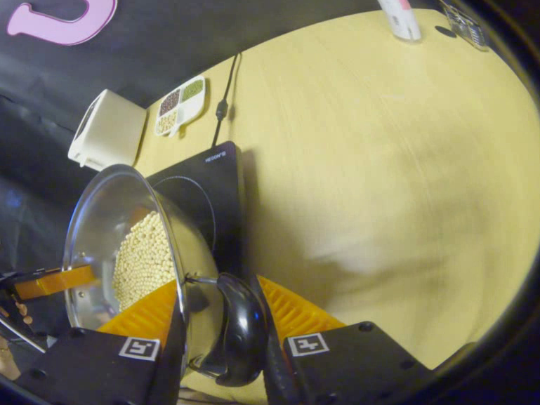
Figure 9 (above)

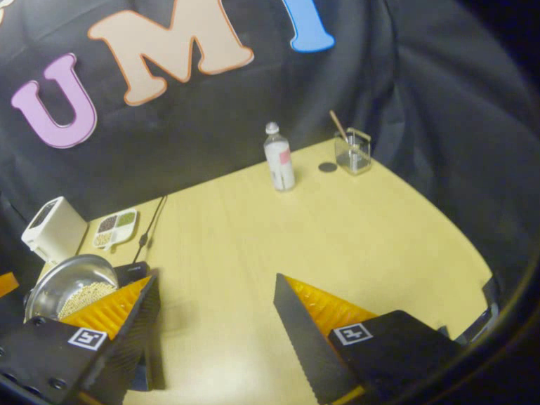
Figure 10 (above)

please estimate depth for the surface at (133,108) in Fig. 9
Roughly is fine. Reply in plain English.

It's roughly 410mm from the lens.

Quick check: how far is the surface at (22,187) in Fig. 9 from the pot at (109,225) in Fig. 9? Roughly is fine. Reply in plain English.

I get 581mm.

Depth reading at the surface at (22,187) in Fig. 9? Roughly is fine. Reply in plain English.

383mm or so.

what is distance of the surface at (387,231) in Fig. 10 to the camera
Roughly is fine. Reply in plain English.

The surface at (387,231) in Fig. 10 sits about 381mm away.

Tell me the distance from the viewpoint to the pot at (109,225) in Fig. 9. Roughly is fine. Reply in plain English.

254mm or so.

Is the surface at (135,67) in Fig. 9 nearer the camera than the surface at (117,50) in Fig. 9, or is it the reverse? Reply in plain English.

The surface at (117,50) in Fig. 9 is nearer.

